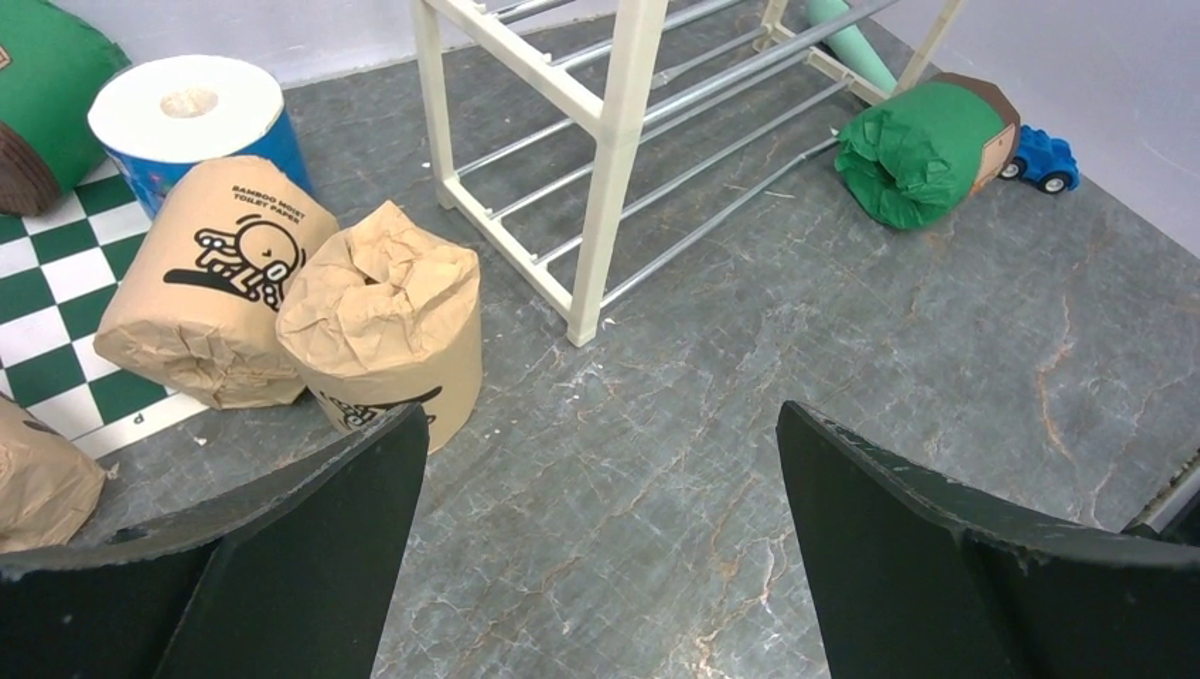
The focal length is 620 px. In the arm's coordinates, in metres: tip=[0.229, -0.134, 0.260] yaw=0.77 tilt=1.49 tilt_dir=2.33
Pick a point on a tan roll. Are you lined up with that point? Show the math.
Tan roll: pixel (377, 324)
Going straight down, the gripper lands at: (559, 620)
Error right in the image ≈ -0.098 m
Error up in the image ≈ 0.109 m
Image right, in the arm's axes = (cos(yaw), sin(yaw)) = (cos(0.77), sin(0.77)) = (0.718, 0.696)
Image up, in the arm's axes = (-sin(yaw), cos(yaw)) = (-0.696, 0.718)
Move = error right × image right + error up × image up = -0.098 × (0.718, 0.696) + 0.109 × (-0.696, 0.718) = (-0.146, 0.010) m
Goal = tip + move = (0.229, -0.134) + (-0.146, 0.010) = (0.083, -0.124) m
Length of the move = √((-0.146)² + 0.010²) = 0.146 m
Lined up (within 0.02 m)? 0.146 ≥ 0.02, so no
